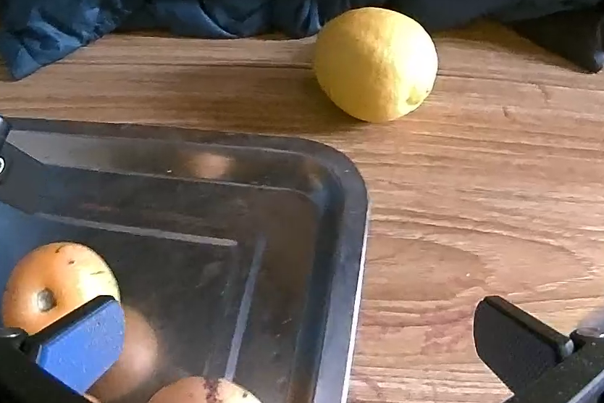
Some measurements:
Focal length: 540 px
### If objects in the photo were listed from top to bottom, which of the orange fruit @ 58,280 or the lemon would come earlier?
the lemon

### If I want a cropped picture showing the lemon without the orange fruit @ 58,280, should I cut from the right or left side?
left

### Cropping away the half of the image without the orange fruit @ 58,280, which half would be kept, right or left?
left

